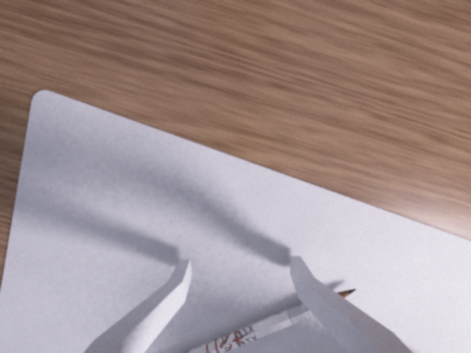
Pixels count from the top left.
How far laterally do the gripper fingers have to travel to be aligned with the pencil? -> 0.012 m to the right
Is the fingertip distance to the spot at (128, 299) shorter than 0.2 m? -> Yes
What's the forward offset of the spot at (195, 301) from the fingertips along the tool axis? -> 0.005 m
